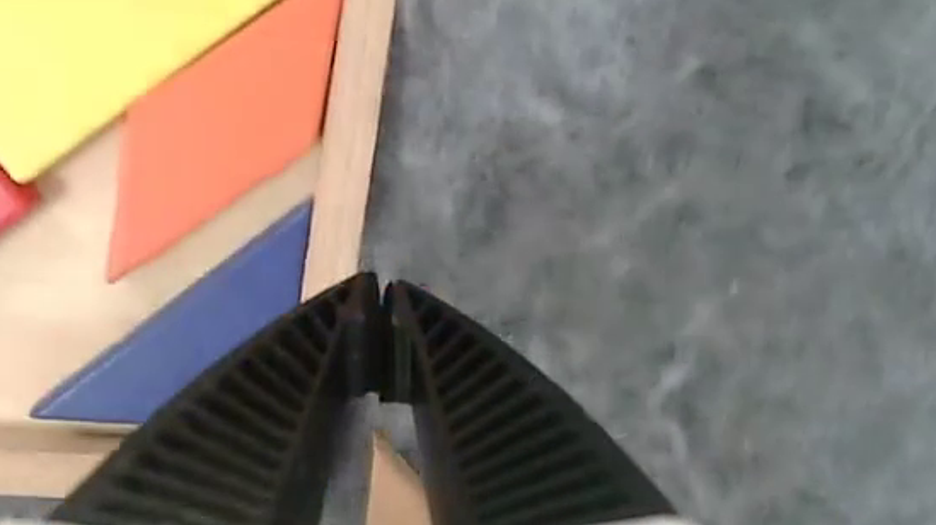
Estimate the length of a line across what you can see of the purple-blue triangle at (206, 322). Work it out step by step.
Physical size ≈ 5.7 cm
Edges: (78, 420), (306, 247)
Size in the image = √((306 - 78)² + (420 - 247)²) = 286 px
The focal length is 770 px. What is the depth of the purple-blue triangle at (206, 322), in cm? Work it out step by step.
Depth = focal length × physical size / size in the image = 770 × 5.7 / 286 = 15.3 cm
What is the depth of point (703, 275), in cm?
18.1
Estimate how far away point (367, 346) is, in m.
0.12
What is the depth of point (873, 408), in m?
0.20
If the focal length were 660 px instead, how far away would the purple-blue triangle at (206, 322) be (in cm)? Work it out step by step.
Depth = focal length × physical size / size in the image = 660 × 5.7 / 286 = 13.2 cm
